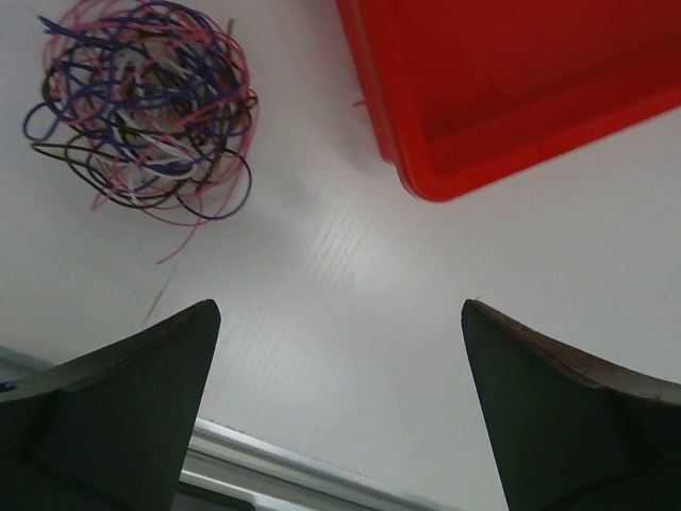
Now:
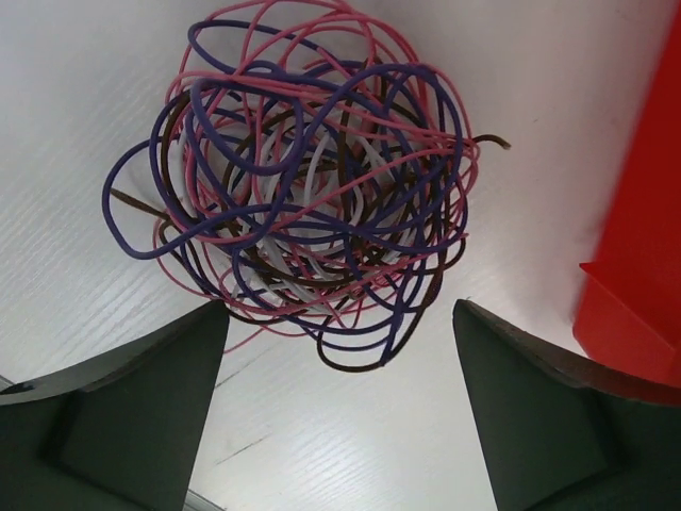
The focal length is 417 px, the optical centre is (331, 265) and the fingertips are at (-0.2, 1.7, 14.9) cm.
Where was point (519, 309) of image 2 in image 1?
[345, 159]
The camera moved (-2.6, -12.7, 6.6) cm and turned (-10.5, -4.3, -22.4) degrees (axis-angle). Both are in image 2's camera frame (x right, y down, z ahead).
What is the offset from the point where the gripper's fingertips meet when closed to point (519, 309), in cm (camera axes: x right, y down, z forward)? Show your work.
In image 1: (345, 159)
Lens distortion: small
Without the rotation = (345, 159) rotated by (10.5, 4.3, 22.4) degrees = (436, 94)
Disparity in y = 94 − 309 = -215 px
Pixels from centre = 94 − 265 = -171 px
Depth = (focal length × move down − pixels from centre × move ahead) / disparity = (417 × (-12.7) − (-171) × 6.6) / (-215) = (-5295.9 − (-1128.6)) / (-215) = -4167.3 / (-215) = 19.4 cm
Right of the camera ≈ 8.9 cm
Down from the camera ≈ 2.0 cm
From the fingertips = (right, down, depth) − fingertips = (8.9, 2.0, 19.4) − (-0.2, 1.7, 14.9) = (9.1, 0.3, 4.5) cm
If I closed now, would that point be between the fingertips? no
